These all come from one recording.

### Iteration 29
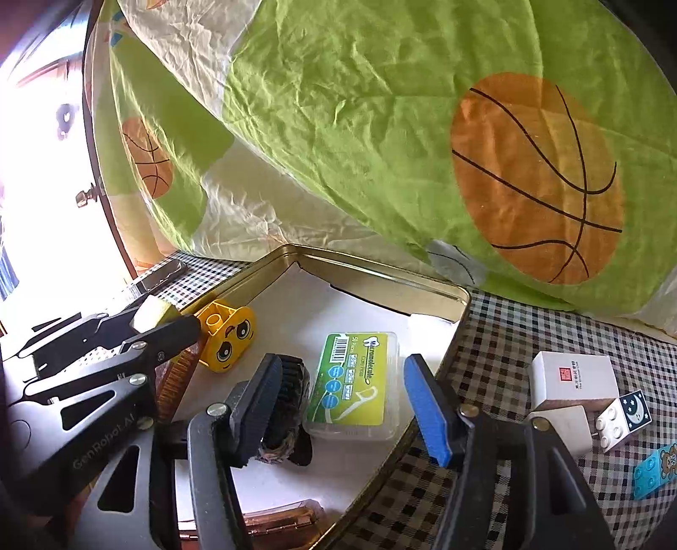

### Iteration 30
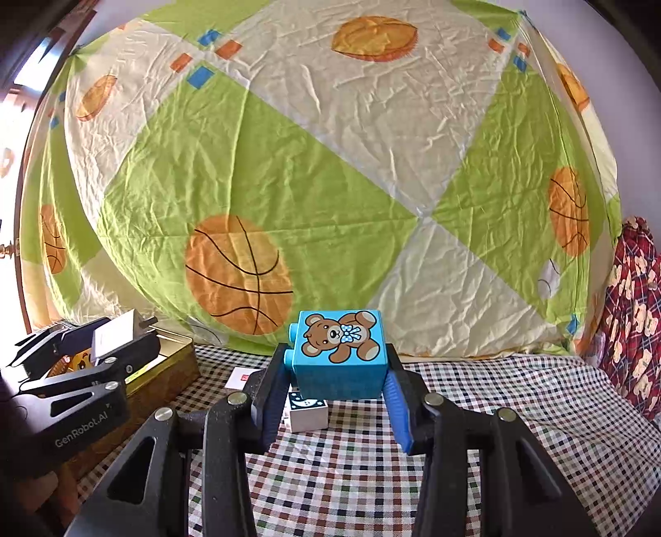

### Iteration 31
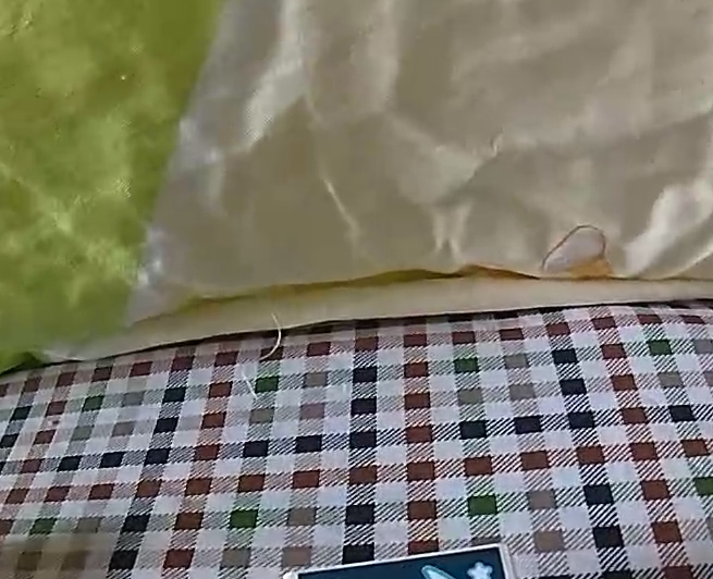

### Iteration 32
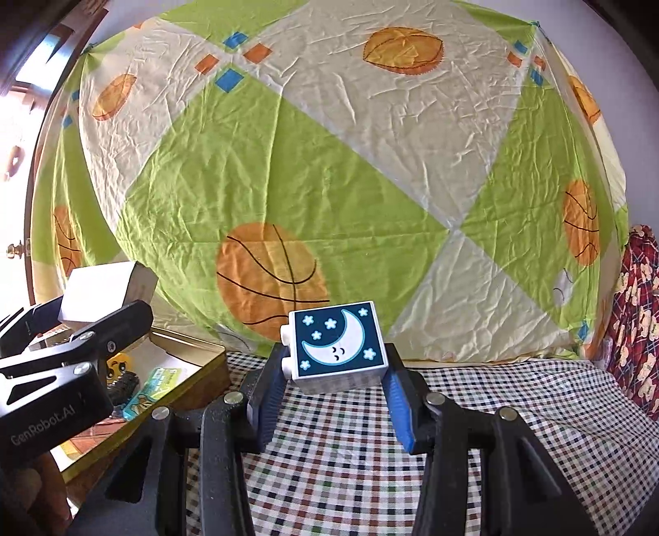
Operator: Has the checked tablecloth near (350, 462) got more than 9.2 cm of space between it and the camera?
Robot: Yep
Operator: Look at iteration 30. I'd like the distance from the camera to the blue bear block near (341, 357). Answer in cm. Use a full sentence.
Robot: By my estimate, the blue bear block near (341, 357) is 9.6 cm from the camera.
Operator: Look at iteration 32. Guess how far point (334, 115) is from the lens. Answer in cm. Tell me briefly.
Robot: Point (334, 115) has a depth from the camera of 27.7 cm.
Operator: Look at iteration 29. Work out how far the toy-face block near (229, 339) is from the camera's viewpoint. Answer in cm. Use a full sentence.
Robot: The range from the camera to the toy-face block near (229, 339) is 18.6 cm.
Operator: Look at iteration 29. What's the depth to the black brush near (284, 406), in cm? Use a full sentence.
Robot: Relative to the camera, the black brush near (284, 406) sits at a depth of 12.2 cm.
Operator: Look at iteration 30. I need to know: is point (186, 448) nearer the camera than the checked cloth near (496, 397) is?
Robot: Yep
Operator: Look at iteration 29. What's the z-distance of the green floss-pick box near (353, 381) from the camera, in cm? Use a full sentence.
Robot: The distance from the camera to the green floss-pick box near (353, 381) comes out to 14.6 cm.
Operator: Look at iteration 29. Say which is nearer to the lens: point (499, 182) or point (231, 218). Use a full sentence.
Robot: Checking point (499, 182) against point (231, 218), the one with less depth is point (499, 182).
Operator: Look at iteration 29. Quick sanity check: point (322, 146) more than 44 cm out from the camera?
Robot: Nope
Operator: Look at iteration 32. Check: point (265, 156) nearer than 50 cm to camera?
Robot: Yep
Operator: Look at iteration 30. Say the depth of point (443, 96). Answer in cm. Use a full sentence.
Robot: The distance from the camera to point (443, 96) comes out to 26.1 cm.
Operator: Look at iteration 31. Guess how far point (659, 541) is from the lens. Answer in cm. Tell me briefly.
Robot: The distance between the lens and point (659, 541) is 12.7 cm.
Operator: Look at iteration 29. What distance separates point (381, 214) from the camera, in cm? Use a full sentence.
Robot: By my estimate, point (381, 214) is 22.1 cm from the camera.
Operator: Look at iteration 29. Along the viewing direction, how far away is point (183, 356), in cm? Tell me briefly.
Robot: Point (183, 356) has a depth from the camera of 15.2 cm.
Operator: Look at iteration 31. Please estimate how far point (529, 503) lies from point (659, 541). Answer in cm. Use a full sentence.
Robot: A straight line from point (529, 503) to point (659, 541) would be 3.1 cm long.
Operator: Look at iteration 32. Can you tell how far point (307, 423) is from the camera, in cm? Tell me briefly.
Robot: In camera coordinates, point (307, 423) has a depth of 24.4 cm.
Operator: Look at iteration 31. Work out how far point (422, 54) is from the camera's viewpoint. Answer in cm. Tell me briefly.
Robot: The picture puts point (422, 54) at a depth of 14.3 cm.
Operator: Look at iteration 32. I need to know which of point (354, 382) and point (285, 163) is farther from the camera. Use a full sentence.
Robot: Given point (354, 382) and point (285, 163), the farther one from the lens is point (285, 163).
